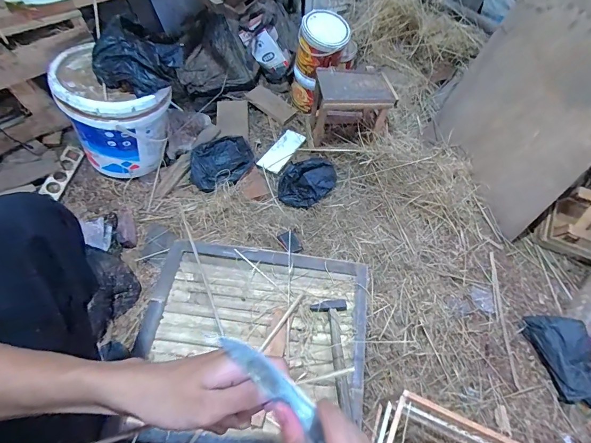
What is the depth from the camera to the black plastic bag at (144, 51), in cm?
91.1
